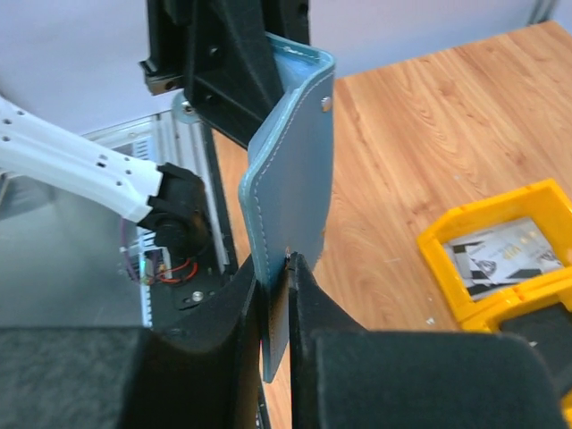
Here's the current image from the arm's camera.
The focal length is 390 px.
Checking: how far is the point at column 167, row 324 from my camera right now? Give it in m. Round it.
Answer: 0.52
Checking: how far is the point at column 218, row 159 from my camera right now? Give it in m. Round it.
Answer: 0.67
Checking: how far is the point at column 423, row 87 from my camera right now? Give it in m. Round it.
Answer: 0.69
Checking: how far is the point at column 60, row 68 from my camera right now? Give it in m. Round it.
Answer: 0.63
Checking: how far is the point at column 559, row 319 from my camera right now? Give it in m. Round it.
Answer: 0.45
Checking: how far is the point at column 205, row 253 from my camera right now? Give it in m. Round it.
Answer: 0.57
